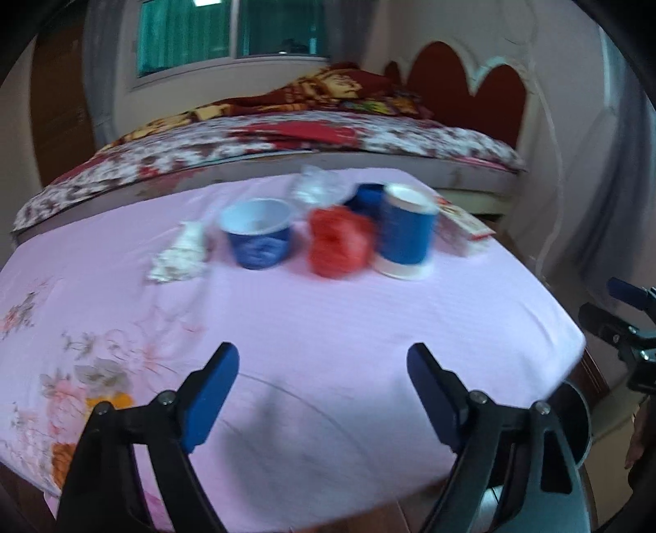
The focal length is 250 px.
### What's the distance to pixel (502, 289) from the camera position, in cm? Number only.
24.7

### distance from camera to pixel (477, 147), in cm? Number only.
66.7

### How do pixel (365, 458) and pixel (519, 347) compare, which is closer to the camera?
pixel (365, 458)

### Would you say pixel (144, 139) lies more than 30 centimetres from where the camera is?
yep

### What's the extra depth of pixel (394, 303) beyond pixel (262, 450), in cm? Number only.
10.0

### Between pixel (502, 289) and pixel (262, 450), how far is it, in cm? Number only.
30.0

